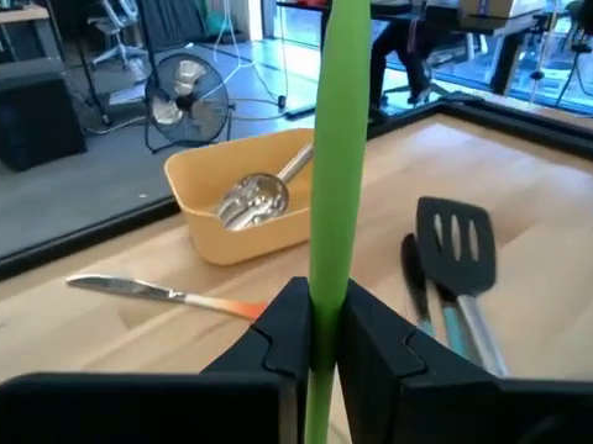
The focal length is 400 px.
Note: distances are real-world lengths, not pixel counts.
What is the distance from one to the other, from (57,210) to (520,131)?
7.122ft

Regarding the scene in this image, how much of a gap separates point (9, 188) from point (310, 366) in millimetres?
2765

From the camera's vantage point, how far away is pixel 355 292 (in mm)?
94

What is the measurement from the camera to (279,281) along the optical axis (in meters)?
0.406

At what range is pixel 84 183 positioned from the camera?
2315mm

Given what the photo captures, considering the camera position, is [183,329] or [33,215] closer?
[183,329]

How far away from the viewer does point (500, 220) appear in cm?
49.1

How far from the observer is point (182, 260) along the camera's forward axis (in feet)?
1.417

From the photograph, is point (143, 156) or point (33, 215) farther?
point (143, 156)

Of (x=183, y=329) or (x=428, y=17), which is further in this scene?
(x=428, y=17)

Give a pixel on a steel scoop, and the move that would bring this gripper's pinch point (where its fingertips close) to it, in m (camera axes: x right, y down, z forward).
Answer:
[252,196], offset (-0.056, -0.048, 0.340)

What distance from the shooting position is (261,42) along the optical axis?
462.4cm

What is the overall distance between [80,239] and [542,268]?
0.501 metres

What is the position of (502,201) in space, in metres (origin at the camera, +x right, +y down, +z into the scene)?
(0.265, -0.026, 0.524)

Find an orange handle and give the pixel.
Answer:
(239, 307)

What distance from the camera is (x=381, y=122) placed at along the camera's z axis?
702 mm

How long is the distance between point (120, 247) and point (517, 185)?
1.710ft

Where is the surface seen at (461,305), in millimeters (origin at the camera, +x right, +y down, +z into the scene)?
(149, 76, 365)

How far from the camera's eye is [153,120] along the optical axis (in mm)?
2501
